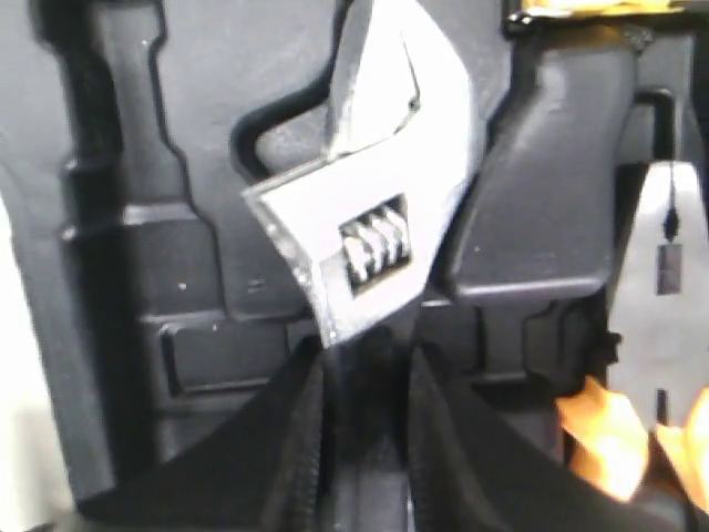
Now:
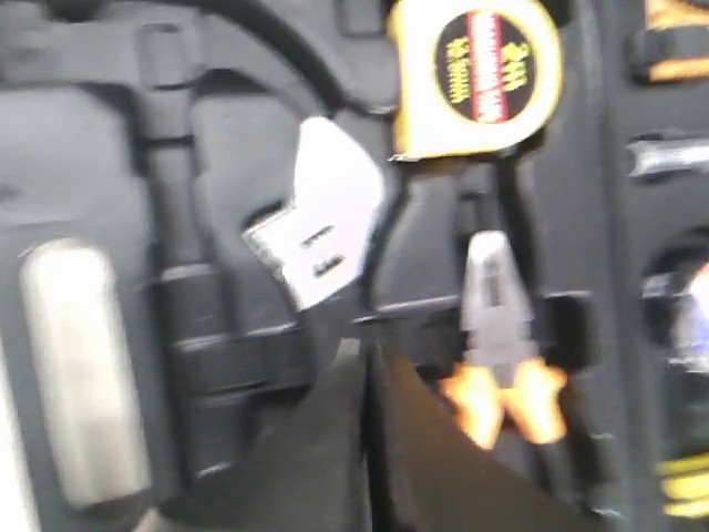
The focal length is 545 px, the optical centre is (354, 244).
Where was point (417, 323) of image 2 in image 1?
[525, 311]
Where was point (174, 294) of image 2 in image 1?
[129, 244]
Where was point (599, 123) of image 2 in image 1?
out of view
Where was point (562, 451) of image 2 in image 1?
out of view
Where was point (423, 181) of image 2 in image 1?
[569, 61]
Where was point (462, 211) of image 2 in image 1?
[631, 122]
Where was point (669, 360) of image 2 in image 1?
out of view
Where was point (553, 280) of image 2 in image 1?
out of view
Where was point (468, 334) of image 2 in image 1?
[617, 337]
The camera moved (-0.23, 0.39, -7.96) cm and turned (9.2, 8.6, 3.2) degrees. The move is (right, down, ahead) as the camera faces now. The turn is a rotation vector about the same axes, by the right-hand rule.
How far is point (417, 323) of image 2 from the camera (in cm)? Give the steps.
In image 1: (525, 311)
Lens distortion: small
With the camera's turn undone = (525, 311) rotated by (-9.2, -8.6, -3.2) degrees = (448, 391)
Shift in y = 391 − 323 = 68 px
Pixels from centre = 391 − 244 = 147 px
Depth = (focal length × move down − pixels from centre × move ahead) ÷ shift = (545 × 0.39 − 147 × (-7.96)) ÷ 68 = (212.55 − (-1170.12)) ÷ 68 = 1382.67 ÷ 68 = 20.3 cm
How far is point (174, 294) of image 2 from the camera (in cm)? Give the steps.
In image 1: (129, 244)
Lens distortion: small
With the camera's turn undone = (129, 244) rotated by (-9.2, -8.6, -3.2) degrees = (24, 352)
Shift in x = 24 − 174 = -150 px
Pixels from centre = 24 − 354 = -330 px
Depth = (focal length × move right − pixels from centre × move ahead) ÷ shift = (545 × (-0.23) − (-330) × (-7.96)) ÷ (-150) = (-125.35 − 2626.8) ÷ (-150) = -2752.15 ÷ (-150) = 18.3 cm
